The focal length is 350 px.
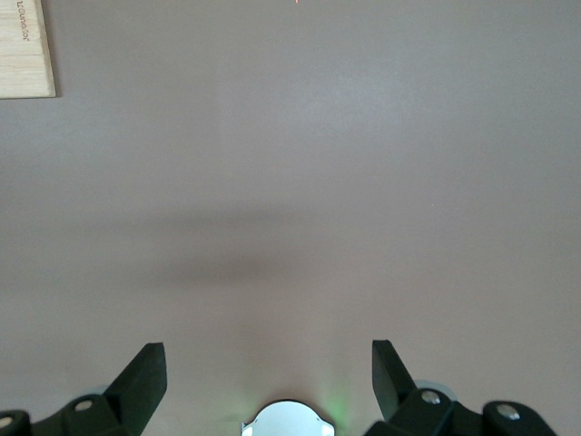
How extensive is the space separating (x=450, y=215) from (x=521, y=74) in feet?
0.845

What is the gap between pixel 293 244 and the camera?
0.643m

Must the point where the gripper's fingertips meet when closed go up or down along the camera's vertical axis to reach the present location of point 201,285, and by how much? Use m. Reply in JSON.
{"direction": "down", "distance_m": 0.065}

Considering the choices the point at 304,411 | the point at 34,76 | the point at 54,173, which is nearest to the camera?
the point at 34,76

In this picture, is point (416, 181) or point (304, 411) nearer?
point (416, 181)

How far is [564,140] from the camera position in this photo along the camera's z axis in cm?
59.6

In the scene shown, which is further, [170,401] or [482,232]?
[170,401]

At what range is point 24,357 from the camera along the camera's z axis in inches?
27.59

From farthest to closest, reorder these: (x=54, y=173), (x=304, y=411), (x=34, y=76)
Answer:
(x=304, y=411) > (x=54, y=173) > (x=34, y=76)

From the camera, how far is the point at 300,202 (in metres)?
0.626

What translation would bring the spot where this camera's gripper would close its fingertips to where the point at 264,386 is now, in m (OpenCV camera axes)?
(-0.046, 0.278, 0.543)

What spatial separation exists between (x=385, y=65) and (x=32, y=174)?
64.5cm

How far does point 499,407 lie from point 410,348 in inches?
25.28

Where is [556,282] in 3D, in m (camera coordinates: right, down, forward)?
(0.491, 0.117, 0.649)

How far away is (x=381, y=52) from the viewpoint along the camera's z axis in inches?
22.50

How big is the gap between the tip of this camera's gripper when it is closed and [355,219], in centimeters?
48.7

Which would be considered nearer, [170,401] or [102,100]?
[102,100]

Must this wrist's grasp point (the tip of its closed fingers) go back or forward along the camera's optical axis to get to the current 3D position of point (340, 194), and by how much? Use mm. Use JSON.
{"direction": "forward", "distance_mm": 458}

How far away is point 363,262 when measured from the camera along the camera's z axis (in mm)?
648

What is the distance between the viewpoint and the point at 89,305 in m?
0.675

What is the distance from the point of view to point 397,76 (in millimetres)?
579

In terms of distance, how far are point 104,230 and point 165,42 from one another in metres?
0.347

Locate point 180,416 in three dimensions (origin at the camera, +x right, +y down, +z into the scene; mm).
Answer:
(-235, 410, 726)

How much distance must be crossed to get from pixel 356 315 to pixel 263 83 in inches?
17.83

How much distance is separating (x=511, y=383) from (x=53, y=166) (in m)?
0.965

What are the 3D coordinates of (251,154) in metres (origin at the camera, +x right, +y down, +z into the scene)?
(-0.072, -0.112, 0.610)

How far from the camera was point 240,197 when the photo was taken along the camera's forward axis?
24.65 inches
